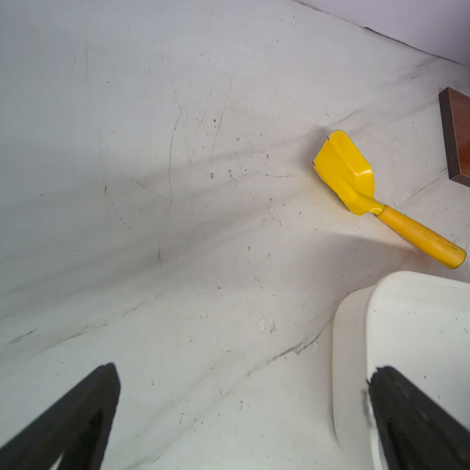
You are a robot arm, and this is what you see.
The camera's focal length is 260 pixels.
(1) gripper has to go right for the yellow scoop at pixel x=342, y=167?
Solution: yes
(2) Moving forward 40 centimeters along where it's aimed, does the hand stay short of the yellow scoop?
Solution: no
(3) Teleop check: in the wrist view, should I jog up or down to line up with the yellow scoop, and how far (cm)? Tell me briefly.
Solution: Should be 1.5 centimeters up.
